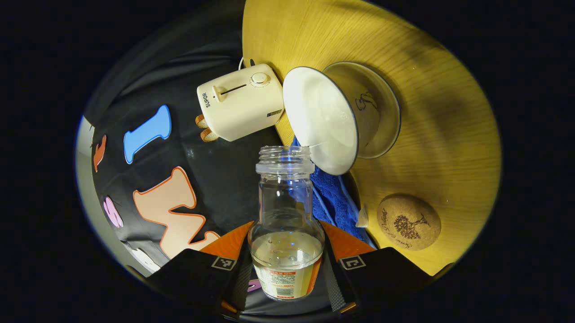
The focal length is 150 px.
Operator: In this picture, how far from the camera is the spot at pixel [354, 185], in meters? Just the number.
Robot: 0.210
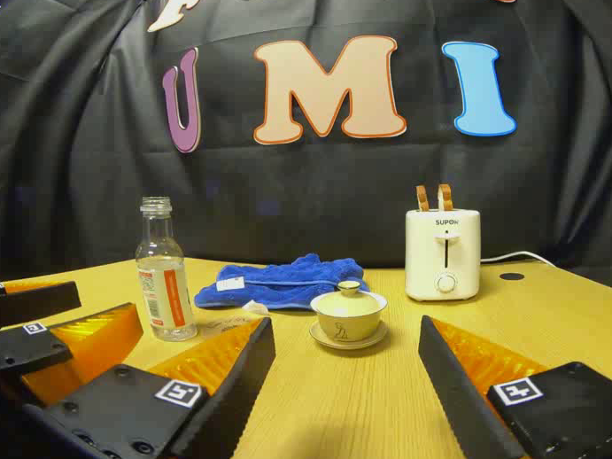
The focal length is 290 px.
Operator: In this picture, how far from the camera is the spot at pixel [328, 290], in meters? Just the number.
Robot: 0.444
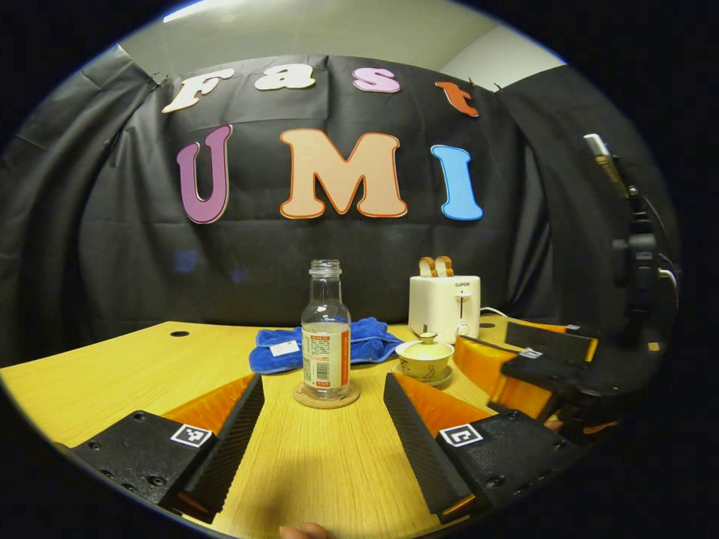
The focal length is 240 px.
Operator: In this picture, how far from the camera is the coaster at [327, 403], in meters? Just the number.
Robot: 0.266
